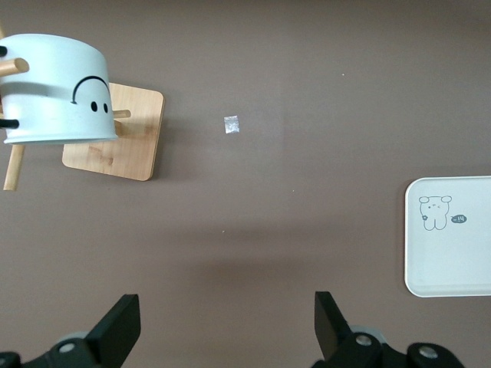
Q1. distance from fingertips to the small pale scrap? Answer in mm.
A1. 408 mm

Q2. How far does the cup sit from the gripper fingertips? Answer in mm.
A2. 224 mm

